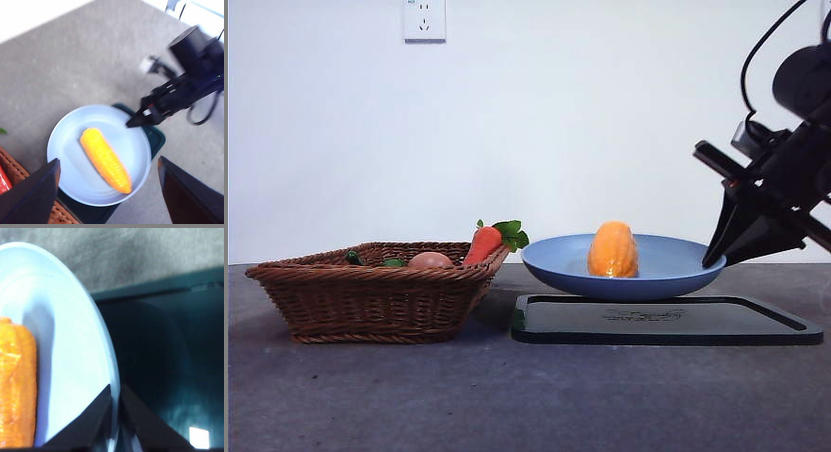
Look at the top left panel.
Input: How far into the scene is the corn located at x=105, y=160, counting from the camera? Answer in mm. Format: JSON
Output: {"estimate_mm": 417}
Input: depth from camera for the plate located at x=69, y=154
Answer in mm. Format: JSON
Output: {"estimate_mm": 460}
Input: Less than 700 mm from the camera: is that where the point at x=134, y=118 is? Format: JSON
Output: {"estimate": true}
Input: Please tell me the depth of the point at x=149, y=84 as seen from the camera. Answer in mm. Format: JSON
Output: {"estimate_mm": 636}
Input: depth check: the point at x=185, y=151 beyond the point at x=23, y=53? Format: JSON
Output: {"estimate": false}
Input: What's the camera's distance to the point at x=37, y=140? Answer in mm. Format: JSON
Output: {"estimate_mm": 480}
Input: Range to the point at x=123, y=127? Answer in mm. Format: JSON
Output: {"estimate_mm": 500}
Input: Please report the distance between the lens and the point at x=164, y=134. Answer in mm. Format: JSON
Output: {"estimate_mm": 525}
